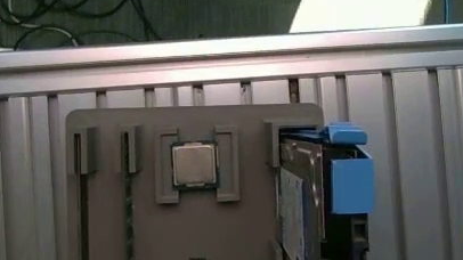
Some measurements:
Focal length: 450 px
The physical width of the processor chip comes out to 34 millimeters.
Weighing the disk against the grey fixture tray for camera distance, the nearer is the disk.
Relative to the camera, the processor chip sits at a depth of 351 millimeters.
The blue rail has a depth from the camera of 216 millimeters.
